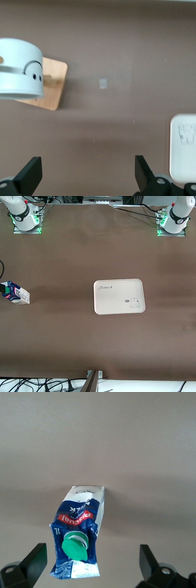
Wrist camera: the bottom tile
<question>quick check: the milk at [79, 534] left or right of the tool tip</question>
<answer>Left, I think.</answer>
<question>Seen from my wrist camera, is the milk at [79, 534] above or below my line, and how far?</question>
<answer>0.4 centimetres up.</answer>
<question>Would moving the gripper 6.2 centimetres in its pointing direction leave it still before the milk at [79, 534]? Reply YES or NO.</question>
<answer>NO</answer>
